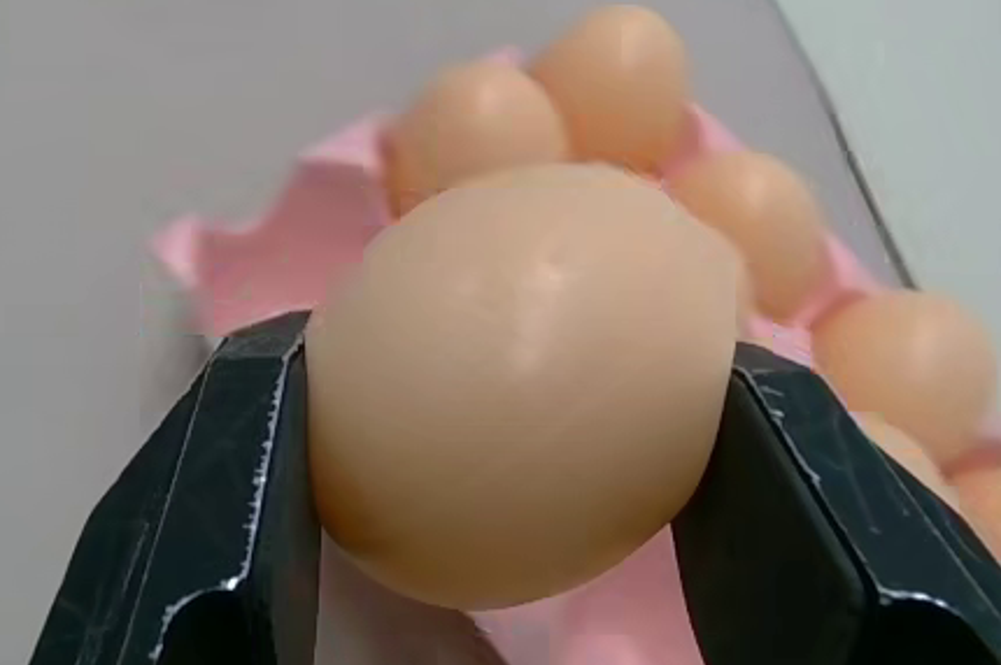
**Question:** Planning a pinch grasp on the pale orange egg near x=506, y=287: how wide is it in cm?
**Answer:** Maybe 3.7 cm.

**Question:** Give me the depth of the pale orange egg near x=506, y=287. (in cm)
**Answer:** Close to 7.9 cm.

